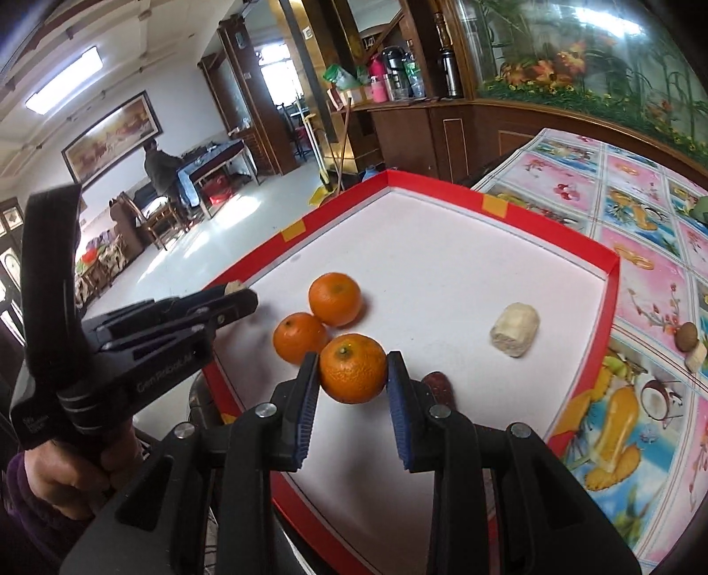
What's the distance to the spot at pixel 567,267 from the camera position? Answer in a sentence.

It's 0.17 meters away.

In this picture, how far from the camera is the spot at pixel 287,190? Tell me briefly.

2.80 meters, roughly.

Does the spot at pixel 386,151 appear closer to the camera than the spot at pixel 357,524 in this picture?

no

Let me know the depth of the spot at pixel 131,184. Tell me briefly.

Around 3.12 meters.

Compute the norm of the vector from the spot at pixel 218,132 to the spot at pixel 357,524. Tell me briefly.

Somewhere around 5.22 meters.

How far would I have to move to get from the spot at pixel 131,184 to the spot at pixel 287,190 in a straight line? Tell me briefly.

Best guess: 2.99 meters.

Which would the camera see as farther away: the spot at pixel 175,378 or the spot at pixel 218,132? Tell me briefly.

Looks like the spot at pixel 218,132.

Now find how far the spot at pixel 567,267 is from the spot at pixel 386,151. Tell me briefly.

Looks like 1.62 meters.

